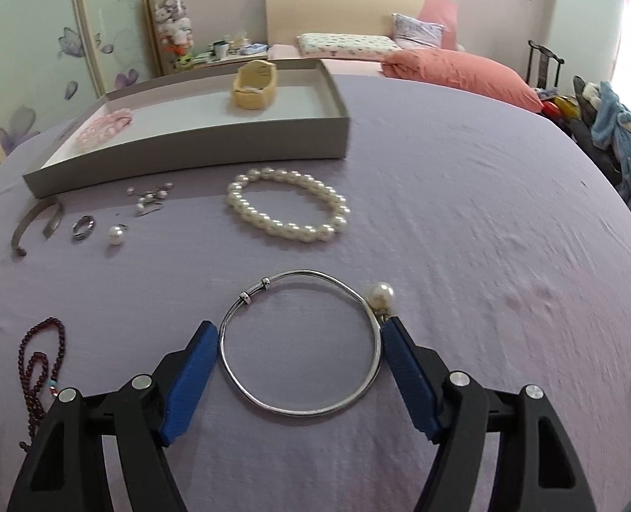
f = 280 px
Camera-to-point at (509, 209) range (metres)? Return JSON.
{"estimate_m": 0.182}
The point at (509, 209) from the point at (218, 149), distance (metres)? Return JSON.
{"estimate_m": 0.228}
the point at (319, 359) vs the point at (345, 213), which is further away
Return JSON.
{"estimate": "point at (345, 213)"}
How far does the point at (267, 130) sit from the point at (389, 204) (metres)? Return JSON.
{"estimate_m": 0.096}
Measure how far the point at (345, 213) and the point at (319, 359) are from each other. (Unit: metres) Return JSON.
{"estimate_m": 0.086}
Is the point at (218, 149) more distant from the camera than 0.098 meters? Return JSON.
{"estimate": true}
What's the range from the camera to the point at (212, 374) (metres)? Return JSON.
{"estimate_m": 0.109}
